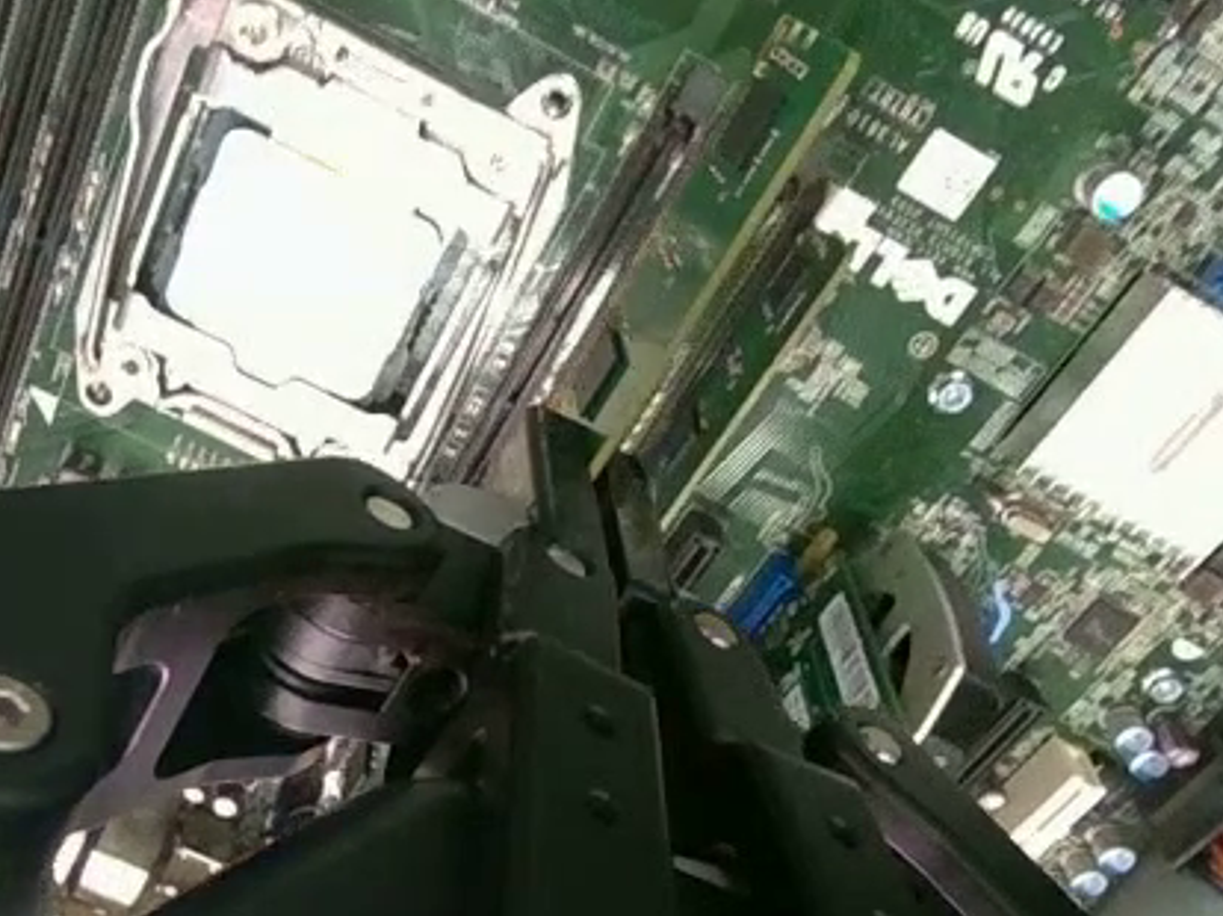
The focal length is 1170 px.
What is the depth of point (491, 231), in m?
0.213
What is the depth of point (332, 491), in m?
0.114
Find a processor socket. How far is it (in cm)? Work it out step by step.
Location: (329, 223)
Edges: (131, 147), (536, 258)
Size in the image = √((536 − 131)² + (258 − 147)²) = 420 px
True size ≈ 7.6 cm
Distance = focal length × true size / size in the image = 1170 × 7.6 / 420 = 21.2 cm
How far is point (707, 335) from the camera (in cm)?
22.5
